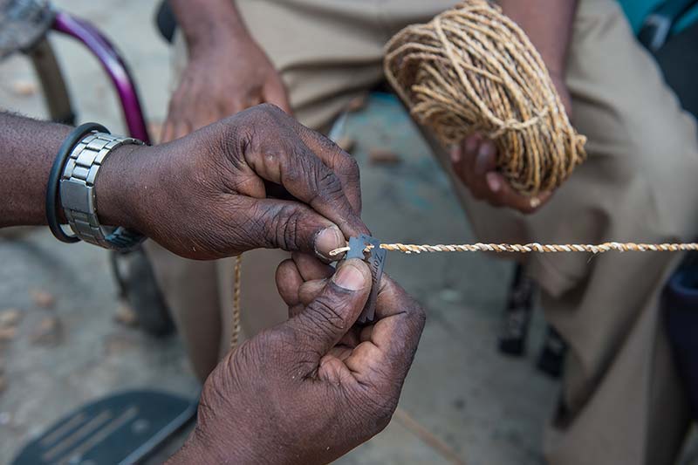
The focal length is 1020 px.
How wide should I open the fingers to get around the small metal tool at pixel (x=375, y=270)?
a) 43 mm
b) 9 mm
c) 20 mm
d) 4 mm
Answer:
c
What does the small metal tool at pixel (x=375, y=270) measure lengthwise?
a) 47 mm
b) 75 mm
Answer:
a
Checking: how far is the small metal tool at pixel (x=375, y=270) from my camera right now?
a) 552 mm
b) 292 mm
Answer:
a
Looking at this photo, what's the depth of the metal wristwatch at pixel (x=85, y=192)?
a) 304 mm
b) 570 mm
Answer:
b
